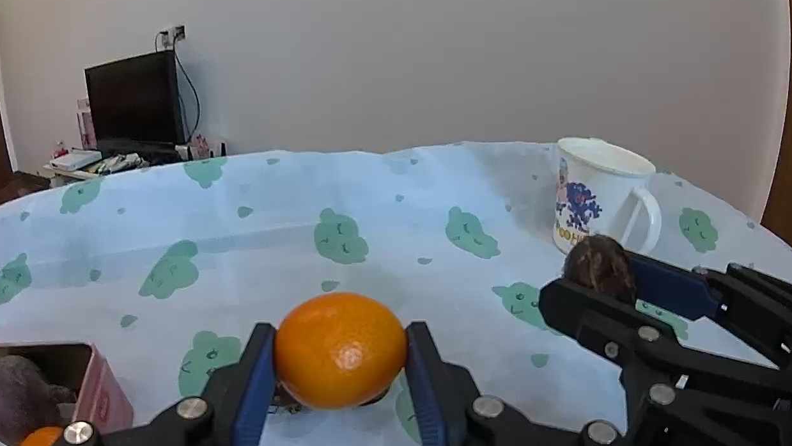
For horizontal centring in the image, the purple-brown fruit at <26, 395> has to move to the right.
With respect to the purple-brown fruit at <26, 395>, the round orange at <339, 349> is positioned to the right in the frame.
